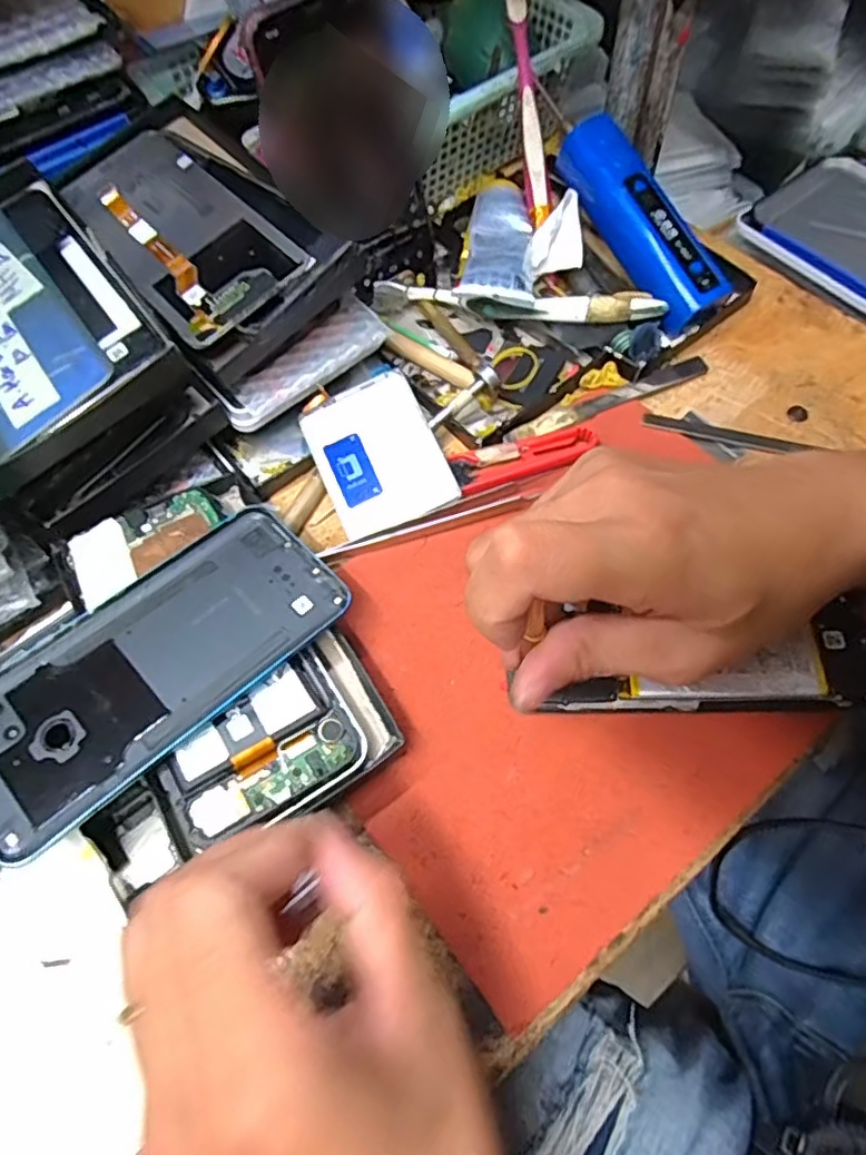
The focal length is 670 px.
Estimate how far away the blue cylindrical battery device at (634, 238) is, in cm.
38.9
